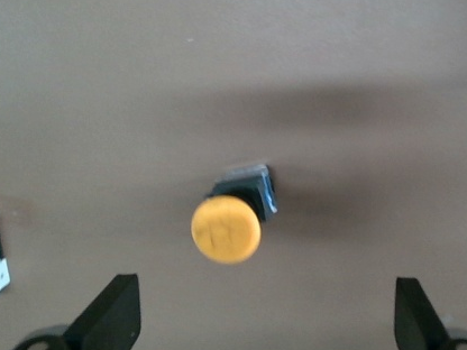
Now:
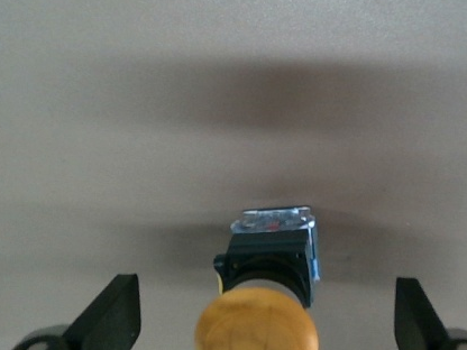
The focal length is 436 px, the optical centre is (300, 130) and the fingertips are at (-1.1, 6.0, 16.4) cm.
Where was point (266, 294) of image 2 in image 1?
[230, 201]
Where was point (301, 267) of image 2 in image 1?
[256, 195]
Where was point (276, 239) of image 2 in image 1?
[241, 181]
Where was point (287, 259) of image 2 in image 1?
[247, 191]
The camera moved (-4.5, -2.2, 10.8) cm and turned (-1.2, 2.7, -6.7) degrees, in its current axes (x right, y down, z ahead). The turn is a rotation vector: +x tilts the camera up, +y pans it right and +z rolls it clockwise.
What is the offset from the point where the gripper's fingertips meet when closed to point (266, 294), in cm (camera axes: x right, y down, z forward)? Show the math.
Match in image 1: (230, 201)
Lens distortion: small
With the camera's turn undone = (230, 201) rotated by (1.2, -2.7, 6.7) degrees = (202, 182)
Disparity in y = 182 - 294 = -112 px
Pixels from centre = 182 - 130 = 52 px
Depth = (focal length × move down - pixels from centre × move ahead) / disparity = (436 × (-2.2) - 52 × 10.8) / (-112) = (-959.2 - 561.6) / (-112) = -1520.8 / (-112) = 13.6 cm
Right of the camera = (x - centre x) × depth / focal length = (266 - 300) × 13.6 / 436 = -1.1 cm
Down from the camera = (y - centre y) × depth / focal length = (294 - 130) × 13.6 / 436 = 5.1 cm
Offset = (right, down, depth) - fingertips = (-1.1, 5.1, 13.6) - (-1.1, 6.0, 16.4) = (0.0, -0.9, -2.8) cm
Between the fingers? maybe
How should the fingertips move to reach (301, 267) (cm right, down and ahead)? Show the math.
Match in image 1: (256, 195)
Lens distortion: small
With the camera's turn undone = (256, 195) rotated by (1.2, -2.7, 6.7) degrees = (229, 179)
Disparity in y = 179 - 267 = -88 px
Pixels from centre = 179 - 130 = 49 px
Depth = (focal length × move down - pixels from centre × move ahead) / disparity = (436 × (-2.2) - 49 × 10.8) / (-88) = (-959.2 - 529.2) / (-88) = -1488.4 / (-88) = 16.9 cm
Right of the camera = (x - centre x) × depth / focal length = (301 - 300) × 16.9 / 436 = 0.0 cm
Down from the camera = (y - centre y) × depth / focal length = (267 - 130) × 16.9 / 436 = 5.3 cm
Offset = (right, down, depth) - fingertips = (0.0, 5.3, 16.9) - (-1.1, 6.0, 16.4) = (1.1, -0.7, 0.5) cm
Between the fingers? maybe
